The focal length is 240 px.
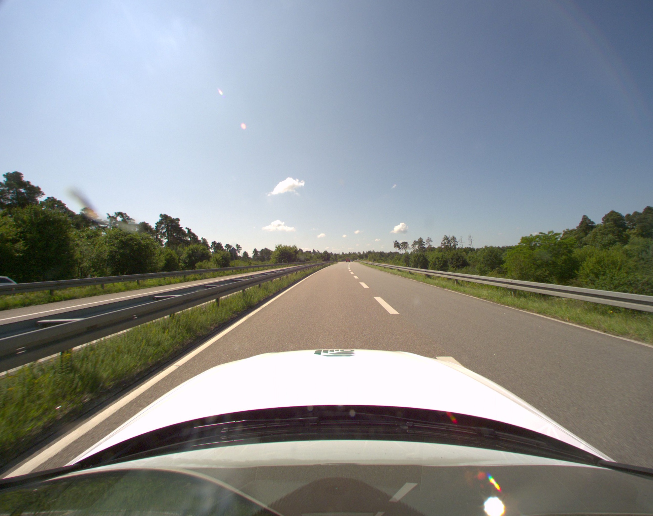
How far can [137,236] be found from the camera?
35816 mm

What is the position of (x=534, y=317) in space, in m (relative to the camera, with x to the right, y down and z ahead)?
(5.15, 1.53, 6.19)

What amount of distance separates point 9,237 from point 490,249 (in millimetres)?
88874

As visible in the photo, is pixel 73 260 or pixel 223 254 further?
pixel 223 254

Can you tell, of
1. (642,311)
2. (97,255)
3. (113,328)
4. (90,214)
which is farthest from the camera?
(90,214)

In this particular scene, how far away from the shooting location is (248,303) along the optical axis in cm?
747

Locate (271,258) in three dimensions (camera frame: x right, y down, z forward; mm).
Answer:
(-14987, 559, 61953)

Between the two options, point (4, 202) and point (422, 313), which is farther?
point (4, 202)

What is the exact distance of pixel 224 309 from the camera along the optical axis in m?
6.65

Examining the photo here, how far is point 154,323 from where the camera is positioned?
457cm

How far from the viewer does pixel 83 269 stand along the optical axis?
28130 millimetres

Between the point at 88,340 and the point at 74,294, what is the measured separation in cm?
1045

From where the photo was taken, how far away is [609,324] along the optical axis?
5.03 metres

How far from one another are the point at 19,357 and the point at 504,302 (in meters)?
10.3

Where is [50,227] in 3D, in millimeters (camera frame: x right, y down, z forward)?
(-26777, -2740, 23312)

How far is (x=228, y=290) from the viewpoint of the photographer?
696 centimetres

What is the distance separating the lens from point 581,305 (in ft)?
20.1

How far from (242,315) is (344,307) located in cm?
302

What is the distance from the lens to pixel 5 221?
20021mm

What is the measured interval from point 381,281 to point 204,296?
12.1 meters

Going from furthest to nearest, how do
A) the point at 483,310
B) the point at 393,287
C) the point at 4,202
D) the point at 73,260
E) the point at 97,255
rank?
the point at 4,202
the point at 97,255
the point at 73,260
the point at 393,287
the point at 483,310

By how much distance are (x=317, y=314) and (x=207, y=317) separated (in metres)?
2.67

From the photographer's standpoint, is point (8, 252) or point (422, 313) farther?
point (8, 252)
